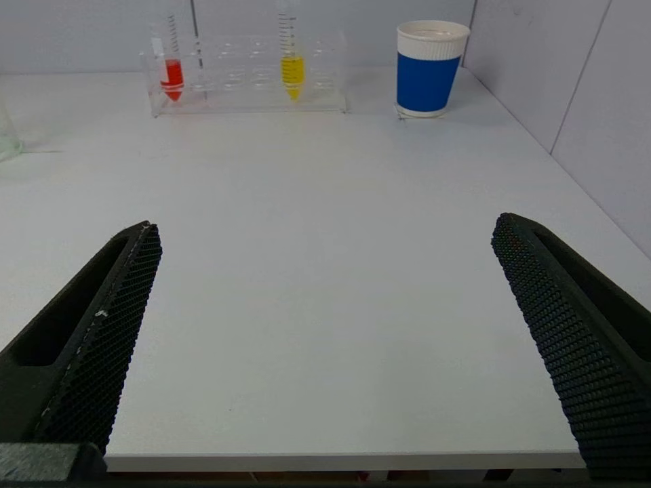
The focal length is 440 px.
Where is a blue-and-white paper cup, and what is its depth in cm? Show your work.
Pixel: (432, 39)
Endpoints: (397, 68), (457, 68)
Apparent size = 457 - 397 = 60 px
Physical size ~ 6.3 cm
Distance from the camera = focal length * physical size / apparent size = 440 * 6.3 / 60 = 46.2 cm
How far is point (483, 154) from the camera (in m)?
0.446
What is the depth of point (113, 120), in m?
0.530
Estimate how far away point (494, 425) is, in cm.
22.3
